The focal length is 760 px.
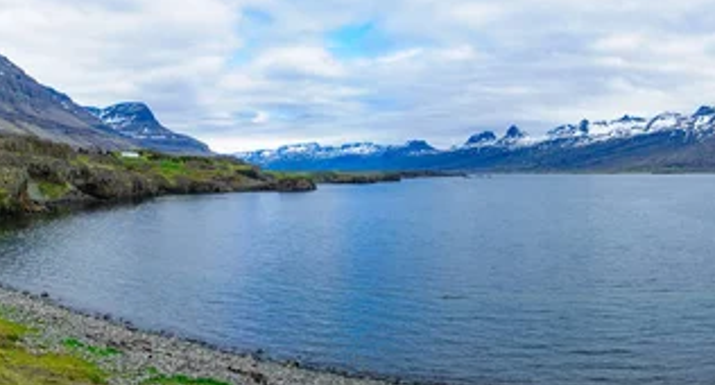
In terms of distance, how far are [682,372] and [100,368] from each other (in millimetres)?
40493

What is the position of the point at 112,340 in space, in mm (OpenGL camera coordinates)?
(-18910, -11749, -63469)

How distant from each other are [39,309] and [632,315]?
184ft

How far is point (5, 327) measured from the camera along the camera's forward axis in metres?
59.7

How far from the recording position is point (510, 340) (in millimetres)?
65661

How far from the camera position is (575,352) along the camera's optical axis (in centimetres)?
6087

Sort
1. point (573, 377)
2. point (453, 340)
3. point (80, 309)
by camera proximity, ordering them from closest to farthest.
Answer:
point (573, 377) < point (453, 340) < point (80, 309)

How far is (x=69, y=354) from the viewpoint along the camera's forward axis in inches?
2143

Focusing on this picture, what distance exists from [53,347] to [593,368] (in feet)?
127

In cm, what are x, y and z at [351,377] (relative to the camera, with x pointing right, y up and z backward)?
(-29, -1385, -5749)

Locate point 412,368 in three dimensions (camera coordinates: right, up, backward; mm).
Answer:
(4445, -13843, -59736)

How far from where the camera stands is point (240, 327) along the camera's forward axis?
75440 mm

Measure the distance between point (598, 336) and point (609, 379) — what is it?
39.0 feet

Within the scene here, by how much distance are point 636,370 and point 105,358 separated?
1497 inches

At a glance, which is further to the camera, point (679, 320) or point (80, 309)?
point (80, 309)

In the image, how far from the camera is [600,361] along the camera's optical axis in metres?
58.0

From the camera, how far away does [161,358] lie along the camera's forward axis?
58198 millimetres

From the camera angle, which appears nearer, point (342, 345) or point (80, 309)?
point (342, 345)

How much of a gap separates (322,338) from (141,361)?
1804 centimetres

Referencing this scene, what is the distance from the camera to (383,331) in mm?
70830

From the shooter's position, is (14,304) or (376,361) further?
(14,304)

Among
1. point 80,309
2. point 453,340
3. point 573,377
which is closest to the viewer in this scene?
point 573,377

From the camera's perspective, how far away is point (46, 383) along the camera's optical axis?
41.8m
